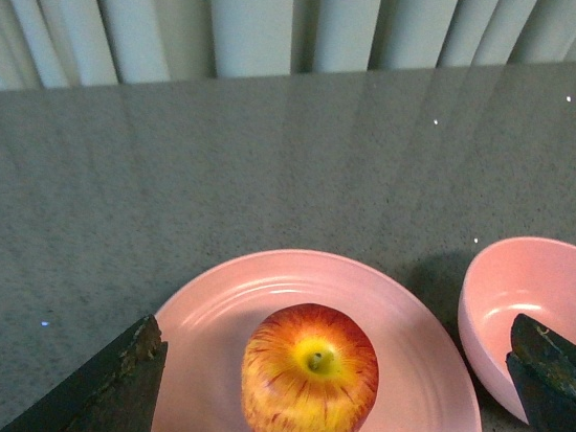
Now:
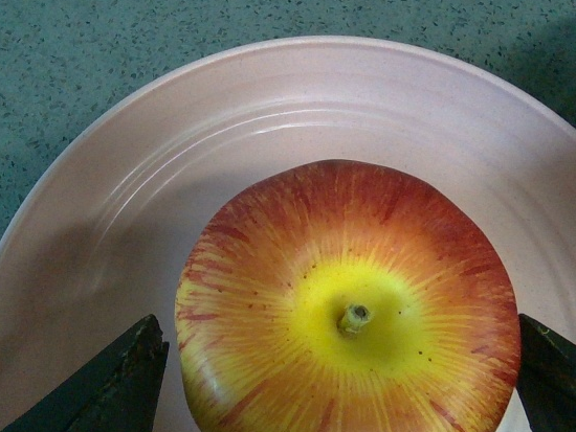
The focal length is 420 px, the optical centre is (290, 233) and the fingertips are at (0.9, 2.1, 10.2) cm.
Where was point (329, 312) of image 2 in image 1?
[307, 357]
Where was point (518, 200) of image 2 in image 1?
[404, 341]
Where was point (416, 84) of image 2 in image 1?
[355, 278]
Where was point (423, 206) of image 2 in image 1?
[344, 322]
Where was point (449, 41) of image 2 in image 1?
[377, 258]
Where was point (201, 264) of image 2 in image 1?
[262, 333]
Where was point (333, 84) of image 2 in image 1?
[314, 273]
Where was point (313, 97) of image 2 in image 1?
[304, 278]
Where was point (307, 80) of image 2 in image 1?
[301, 269]
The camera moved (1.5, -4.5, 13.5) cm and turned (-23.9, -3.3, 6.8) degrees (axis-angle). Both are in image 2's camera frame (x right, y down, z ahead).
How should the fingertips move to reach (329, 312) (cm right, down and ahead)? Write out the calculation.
In image 1: (307, 357)
Lens distortion: small
Corrected for the turn = (307, 357) rotated by (23.9, 3.3, -6.8) degrees = (335, 174)
Parallax in y = 174 - 312 = -138 px
Pixels from centre = 174 - 233 = -59 px
Depth = (focal length * move down - pixels from centre * move ahead) / parallax = (420 * (-4.5) - (-59) * 13.5) / (-138) = (-1890 - (-796.5)) / (-138) = -1093.5 / (-138) = 7.9 cm
Right of the camera = (x - centre x) * depth / focal length = (329 - 290) * 7.9 / 420 = 0.7 cm
Down from the camera = (y - centre y) * depth / focal length = (312 - 233) * 7.9 / 420 = 1.5 cm
Offset = (right, down, depth) - fingertips = (0.7, 1.5, 7.9) - (0.9, 2.1, 10.2) = (-0.2, -0.6, -2.3) cm
Between the fingers? maybe
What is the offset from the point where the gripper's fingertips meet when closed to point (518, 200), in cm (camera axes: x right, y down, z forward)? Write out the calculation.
In image 1: (404, 341)
Lens distortion: small
Corrected for the turn = (404, 341) rotated by (23.9, 3.3, -6.8) degrees = (431, 148)
Parallax in x = 431 - 518 = -87 px
Pixels from centre = 431 - 290 = 141 px
Depth = (focal length * move right - pixels from centre * move ahead) / parallax = (420 * 1.5 - 141 * 13.5) / (-87) = (630 - 1903.5) / (-87) = -1273.5 / (-87) = 14.6 cm
Right of the camera = (x - centre x) * depth / focal length = (518 - 290) * 14.6 / 420 = 7.9 cm
Down from the camera = (y - centre y) * depth / focal length = (200 - 233) * 14.6 / 420 = -1.1 cm
Offset = (right, down, depth) - fingertips = (7.9, -1.1, 14.6) - (0.9, 2.1, 10.2) = (7.0, -3.2, 4.4) cm
Between the fingers? no
